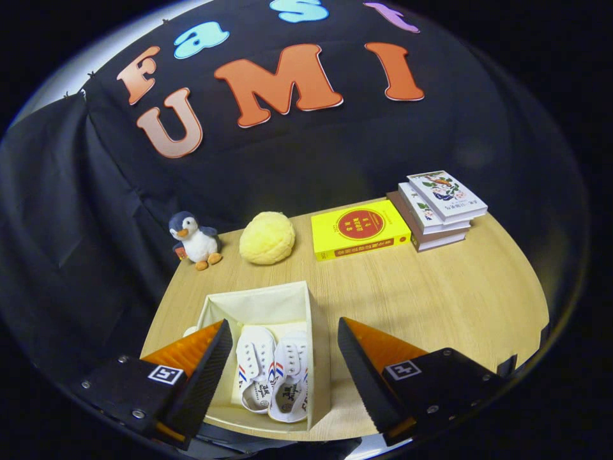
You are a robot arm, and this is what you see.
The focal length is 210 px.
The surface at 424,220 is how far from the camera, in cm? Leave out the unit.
48.0

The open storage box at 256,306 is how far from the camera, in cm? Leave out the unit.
33.8

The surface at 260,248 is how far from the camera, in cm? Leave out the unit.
52.8

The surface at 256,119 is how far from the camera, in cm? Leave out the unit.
59.8

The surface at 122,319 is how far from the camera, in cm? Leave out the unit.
60.4

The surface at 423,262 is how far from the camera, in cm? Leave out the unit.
45.4

